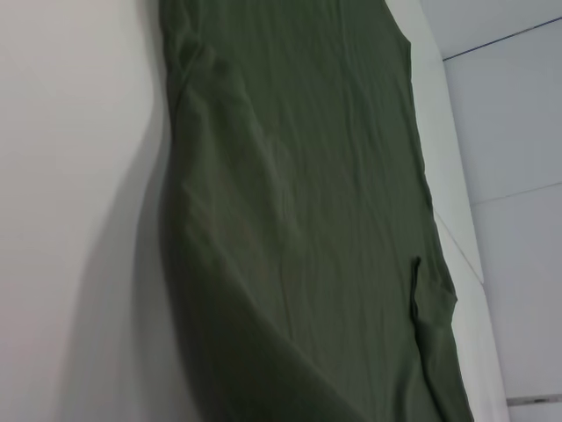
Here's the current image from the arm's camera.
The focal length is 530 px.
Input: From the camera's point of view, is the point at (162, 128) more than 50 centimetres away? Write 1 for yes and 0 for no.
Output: 0
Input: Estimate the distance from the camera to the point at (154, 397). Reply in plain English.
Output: I'd estimate 18.6 centimetres.
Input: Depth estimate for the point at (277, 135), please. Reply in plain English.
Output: Close to 32.5 centimetres.
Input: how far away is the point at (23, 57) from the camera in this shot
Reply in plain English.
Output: About 17.1 centimetres from the camera.
